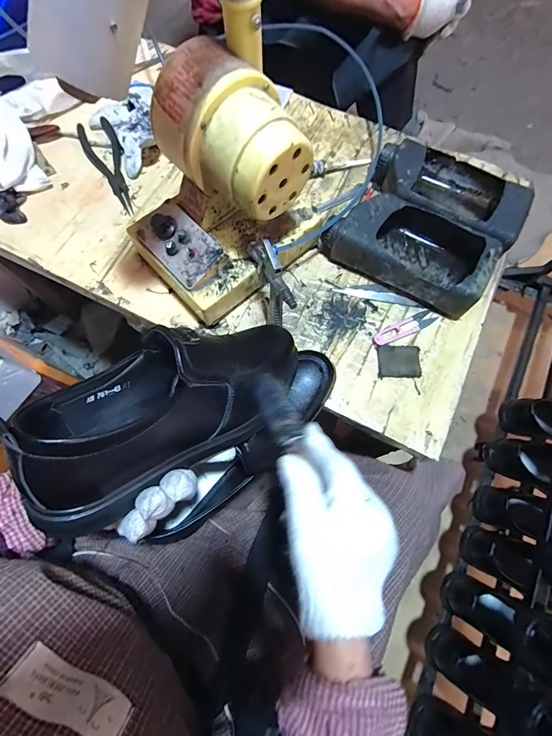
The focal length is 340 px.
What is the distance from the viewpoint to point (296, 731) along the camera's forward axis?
218 mm

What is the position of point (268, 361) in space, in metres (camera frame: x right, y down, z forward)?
(-0.008, -0.006, 0.347)

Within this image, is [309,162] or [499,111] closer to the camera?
[309,162]

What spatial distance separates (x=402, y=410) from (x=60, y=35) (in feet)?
1.507

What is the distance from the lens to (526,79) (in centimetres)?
141.4

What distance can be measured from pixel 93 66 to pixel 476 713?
1.077 metres

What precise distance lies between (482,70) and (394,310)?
64.24 inches

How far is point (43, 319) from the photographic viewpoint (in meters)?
0.983

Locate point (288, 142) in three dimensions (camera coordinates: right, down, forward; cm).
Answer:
(1.2, -21.1, 32.1)

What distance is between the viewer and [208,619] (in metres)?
0.331

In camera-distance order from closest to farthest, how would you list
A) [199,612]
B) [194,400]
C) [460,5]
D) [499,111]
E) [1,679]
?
1. [1,679]
2. [194,400]
3. [199,612]
4. [460,5]
5. [499,111]

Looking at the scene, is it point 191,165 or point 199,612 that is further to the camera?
point 191,165

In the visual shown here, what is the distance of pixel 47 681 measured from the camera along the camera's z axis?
179 mm

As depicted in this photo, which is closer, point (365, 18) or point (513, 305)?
point (365, 18)

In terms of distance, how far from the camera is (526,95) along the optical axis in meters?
1.373

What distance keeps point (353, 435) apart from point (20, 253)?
2.165ft

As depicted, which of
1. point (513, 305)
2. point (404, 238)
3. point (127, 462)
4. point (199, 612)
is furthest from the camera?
point (513, 305)

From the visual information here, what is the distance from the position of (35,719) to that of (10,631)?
4.4 cm

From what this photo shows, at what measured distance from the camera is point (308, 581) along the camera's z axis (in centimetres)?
23.4

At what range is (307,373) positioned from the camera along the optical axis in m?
0.403

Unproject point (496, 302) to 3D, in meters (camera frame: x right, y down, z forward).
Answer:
(0.688, -0.204, 1.073)

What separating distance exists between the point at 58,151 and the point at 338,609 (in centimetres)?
76.1

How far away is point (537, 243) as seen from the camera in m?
1.090
